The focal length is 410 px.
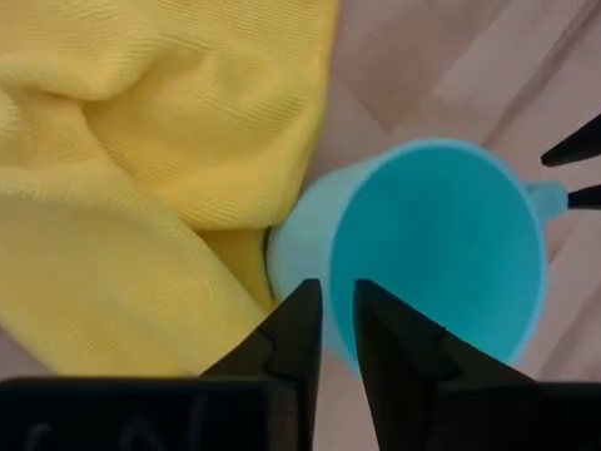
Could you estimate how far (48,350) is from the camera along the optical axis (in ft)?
0.536

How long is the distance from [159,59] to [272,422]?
0.528 feet

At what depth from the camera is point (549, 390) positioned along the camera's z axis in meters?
0.035

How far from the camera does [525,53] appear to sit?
25.7 cm

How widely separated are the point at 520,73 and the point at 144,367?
0.272 metres

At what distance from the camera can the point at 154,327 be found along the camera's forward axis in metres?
0.159

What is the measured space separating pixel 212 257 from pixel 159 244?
0.019 m

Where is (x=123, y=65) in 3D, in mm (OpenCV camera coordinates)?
(-69, -62, 157)

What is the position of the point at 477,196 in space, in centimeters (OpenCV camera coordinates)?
(6.8, -1.1, 15.5)

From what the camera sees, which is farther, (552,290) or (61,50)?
(552,290)

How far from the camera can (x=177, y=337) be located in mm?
159

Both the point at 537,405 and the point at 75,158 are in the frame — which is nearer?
the point at 537,405

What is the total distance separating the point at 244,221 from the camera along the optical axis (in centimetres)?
16.7

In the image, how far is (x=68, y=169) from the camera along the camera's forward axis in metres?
0.132

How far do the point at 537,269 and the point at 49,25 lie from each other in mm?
199

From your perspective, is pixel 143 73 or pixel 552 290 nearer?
pixel 143 73

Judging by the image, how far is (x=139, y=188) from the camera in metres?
0.139
